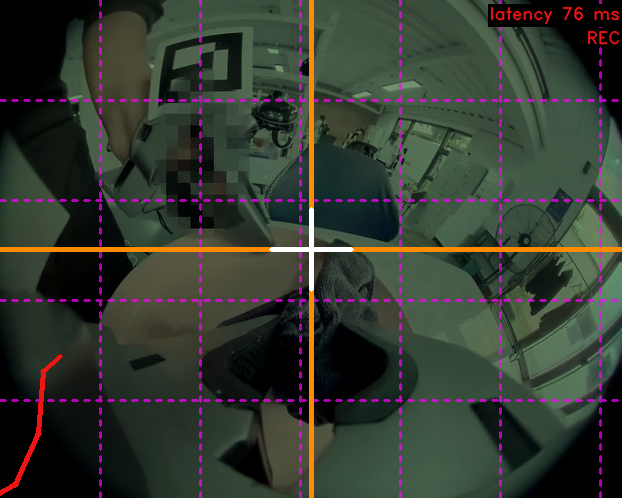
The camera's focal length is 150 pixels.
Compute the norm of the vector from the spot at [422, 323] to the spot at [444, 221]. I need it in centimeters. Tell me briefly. Roughly 305.4 centimetres.
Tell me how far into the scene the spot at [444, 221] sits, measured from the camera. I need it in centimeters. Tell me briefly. Approximately 209.5 centimetres.
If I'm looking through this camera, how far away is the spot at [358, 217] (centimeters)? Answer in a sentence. It's roughly 47.0 centimetres from the lens.
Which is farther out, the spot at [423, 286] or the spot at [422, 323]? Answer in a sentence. The spot at [423, 286] is further away.
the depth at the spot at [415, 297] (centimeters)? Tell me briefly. 17.8 centimetres.
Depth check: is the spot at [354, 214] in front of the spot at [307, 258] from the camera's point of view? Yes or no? no
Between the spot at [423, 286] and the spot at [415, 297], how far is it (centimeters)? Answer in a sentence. They're about 3.7 centimetres apart.
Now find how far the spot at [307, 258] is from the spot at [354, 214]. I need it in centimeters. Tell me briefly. Best guess: 35.6 centimetres.
